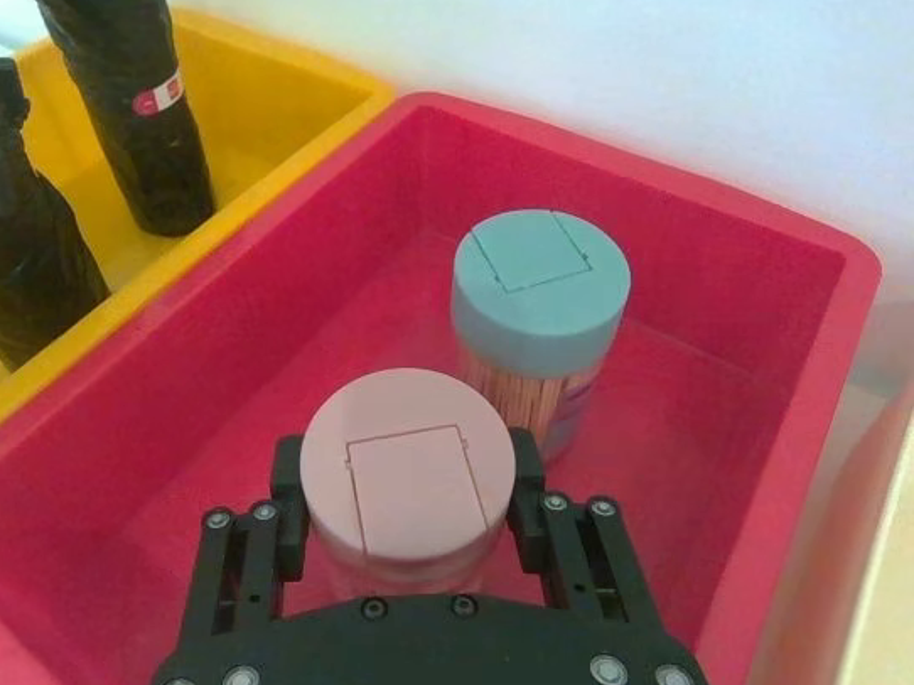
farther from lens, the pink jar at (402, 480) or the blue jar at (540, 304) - the blue jar
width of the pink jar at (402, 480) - 4.6 cm
